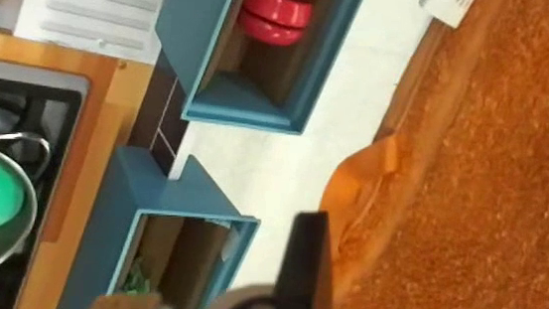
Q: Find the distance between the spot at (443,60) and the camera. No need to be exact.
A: 0.29 m
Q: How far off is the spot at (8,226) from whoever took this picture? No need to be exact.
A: 0.65 m
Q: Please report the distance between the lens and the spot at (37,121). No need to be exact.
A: 0.64 m
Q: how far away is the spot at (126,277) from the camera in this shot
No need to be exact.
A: 0.67 m
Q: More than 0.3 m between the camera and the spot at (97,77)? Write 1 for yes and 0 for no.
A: 1
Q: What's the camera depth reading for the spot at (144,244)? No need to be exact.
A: 0.67 m
